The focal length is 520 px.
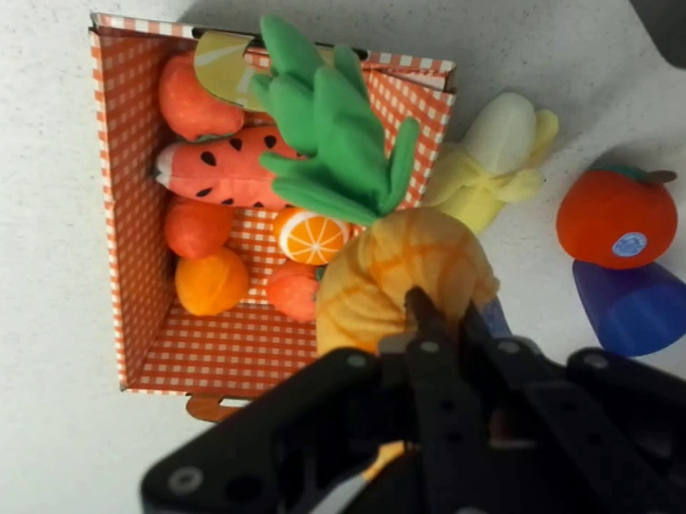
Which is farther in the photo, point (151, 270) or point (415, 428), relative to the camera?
point (151, 270)

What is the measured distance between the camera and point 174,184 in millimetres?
330

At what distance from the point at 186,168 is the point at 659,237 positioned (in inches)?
12.51

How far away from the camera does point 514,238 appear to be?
0.45 m

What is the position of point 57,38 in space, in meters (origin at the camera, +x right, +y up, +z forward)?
(-0.182, 0.139, 0.334)

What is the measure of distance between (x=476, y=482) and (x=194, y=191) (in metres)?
0.29

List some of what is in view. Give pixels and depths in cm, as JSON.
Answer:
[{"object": "pale yellow banana plush", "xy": [487, 165], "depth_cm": 34.7}, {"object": "basket", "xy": [127, 215], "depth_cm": 31.4}, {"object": "blue cup", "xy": [634, 308], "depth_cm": 38.1}, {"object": "red plush fruit", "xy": [620, 218], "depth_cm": 35.7}]

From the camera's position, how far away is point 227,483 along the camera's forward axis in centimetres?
8.5

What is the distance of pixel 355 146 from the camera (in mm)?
174

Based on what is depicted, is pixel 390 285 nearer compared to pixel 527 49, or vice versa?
pixel 390 285

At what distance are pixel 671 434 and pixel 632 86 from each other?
1.123ft

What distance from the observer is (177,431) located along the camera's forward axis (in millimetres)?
569

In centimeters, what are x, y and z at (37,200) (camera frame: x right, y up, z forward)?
(-23.3, 4.3, 39.9)

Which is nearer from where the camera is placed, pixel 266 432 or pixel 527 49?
pixel 266 432

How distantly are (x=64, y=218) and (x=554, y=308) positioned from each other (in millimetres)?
431

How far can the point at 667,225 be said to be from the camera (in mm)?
358

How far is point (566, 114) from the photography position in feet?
1.26

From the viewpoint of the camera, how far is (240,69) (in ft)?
0.79
